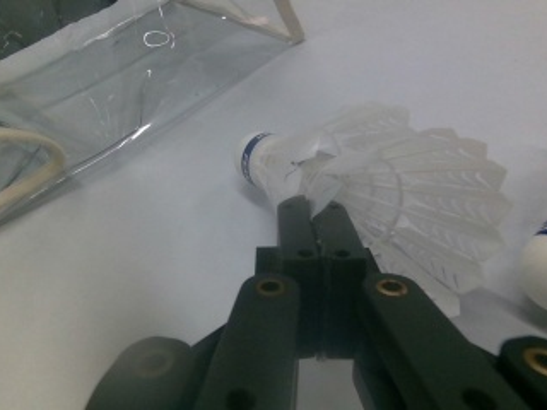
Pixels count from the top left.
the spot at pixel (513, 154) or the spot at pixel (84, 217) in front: the spot at pixel (513, 154)
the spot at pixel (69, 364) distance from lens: 144mm
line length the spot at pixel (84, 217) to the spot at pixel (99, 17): 308mm
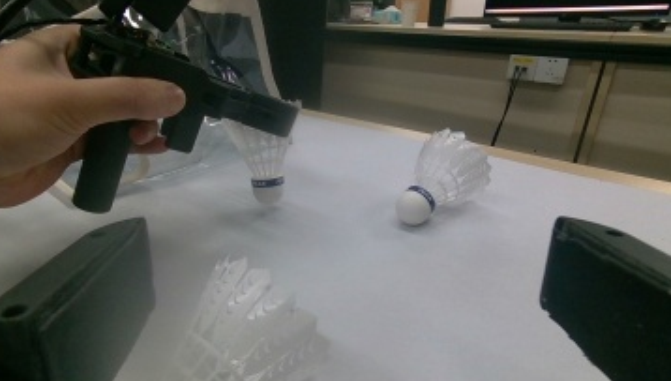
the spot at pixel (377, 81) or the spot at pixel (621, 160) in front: the spot at pixel (621, 160)
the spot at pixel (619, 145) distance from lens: 1276mm
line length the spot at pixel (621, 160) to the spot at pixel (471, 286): 1311mm
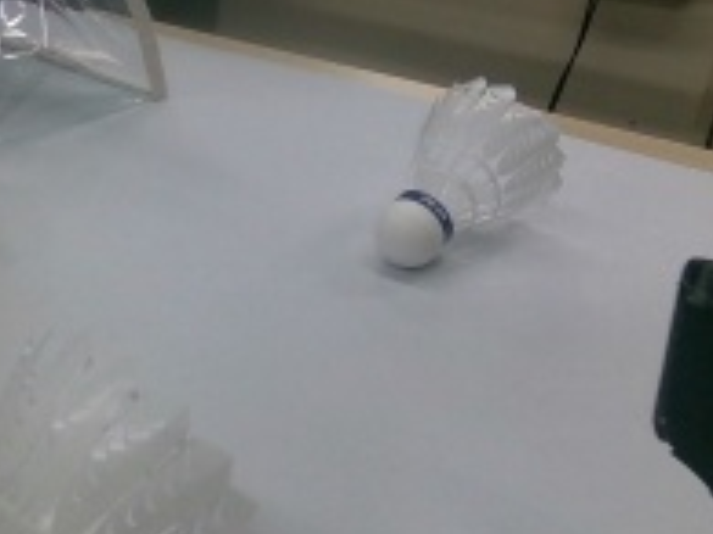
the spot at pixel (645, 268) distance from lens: 332mm
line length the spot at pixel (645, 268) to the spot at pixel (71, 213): 229mm
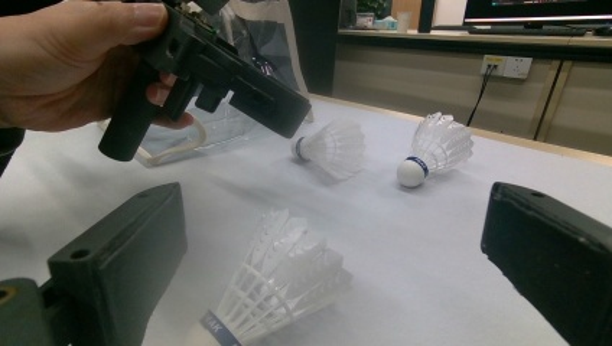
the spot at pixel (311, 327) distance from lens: 166mm
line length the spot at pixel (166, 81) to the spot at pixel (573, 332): 217mm
